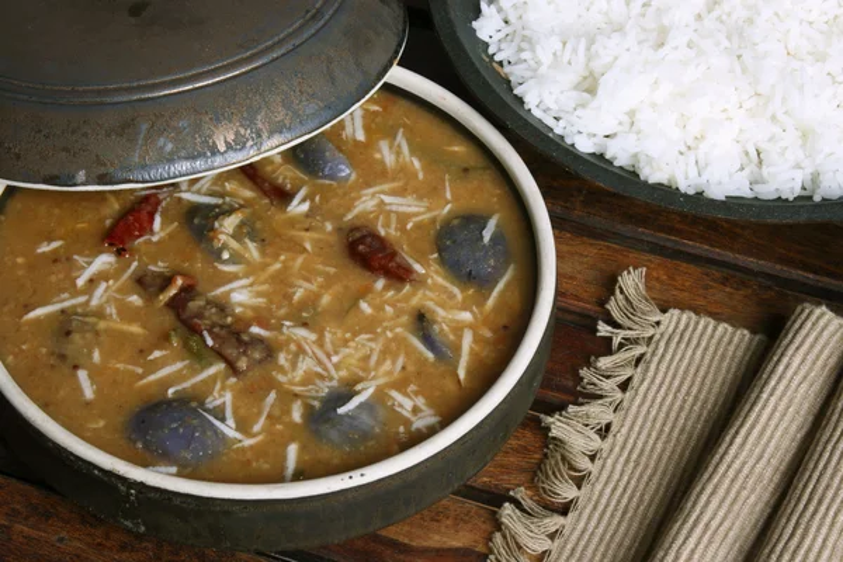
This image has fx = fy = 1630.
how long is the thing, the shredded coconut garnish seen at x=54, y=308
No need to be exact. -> 2 cm
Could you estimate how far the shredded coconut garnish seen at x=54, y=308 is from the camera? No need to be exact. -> 54 cm
